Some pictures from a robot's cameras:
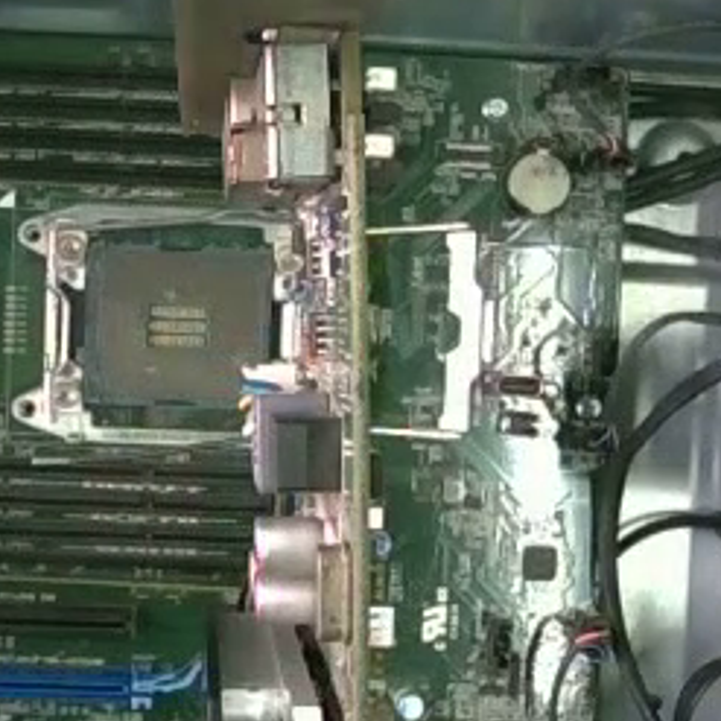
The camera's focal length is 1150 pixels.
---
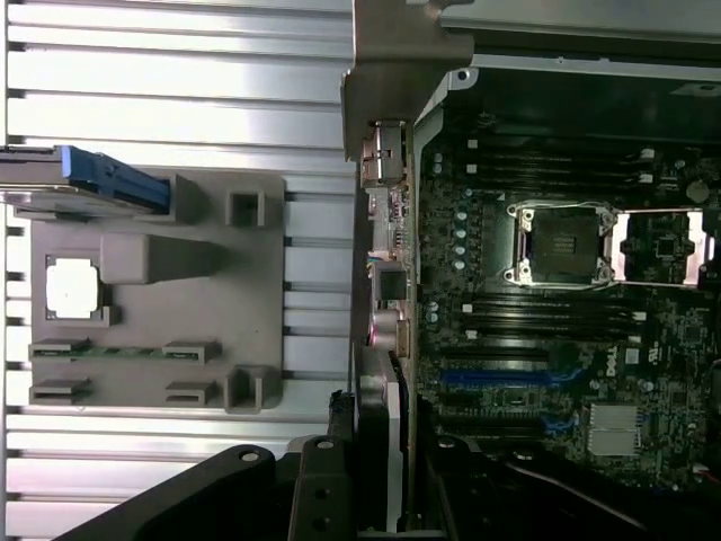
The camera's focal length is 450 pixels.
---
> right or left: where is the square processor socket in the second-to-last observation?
left
